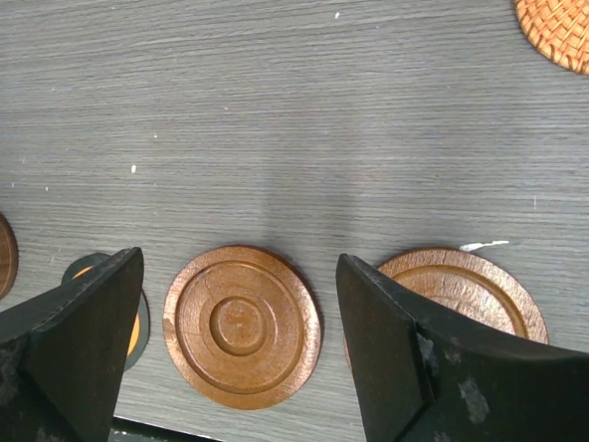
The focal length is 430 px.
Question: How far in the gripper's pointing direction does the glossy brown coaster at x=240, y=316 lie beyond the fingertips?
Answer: ~4.9 cm.

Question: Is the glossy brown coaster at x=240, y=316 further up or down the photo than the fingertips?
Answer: Down.

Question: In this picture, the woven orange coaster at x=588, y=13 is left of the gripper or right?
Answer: Right.

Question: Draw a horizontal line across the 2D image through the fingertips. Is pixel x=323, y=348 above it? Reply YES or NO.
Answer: NO.

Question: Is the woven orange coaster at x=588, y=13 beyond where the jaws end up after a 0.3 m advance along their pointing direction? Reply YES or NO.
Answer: NO.

